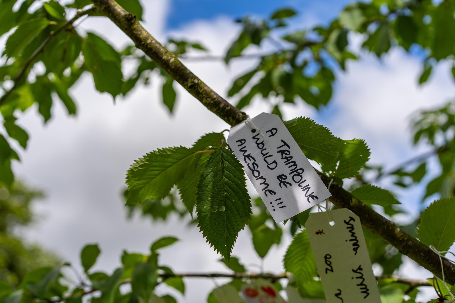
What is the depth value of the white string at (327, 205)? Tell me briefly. 44.1 centimeters, roughly.
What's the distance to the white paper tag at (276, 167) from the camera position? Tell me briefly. About 41.0 centimeters.
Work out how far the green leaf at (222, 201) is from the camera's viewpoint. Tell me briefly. Roughly 39.5 centimeters.
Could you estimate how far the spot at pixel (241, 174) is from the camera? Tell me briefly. Roughly 39.9 centimeters from the viewpoint.
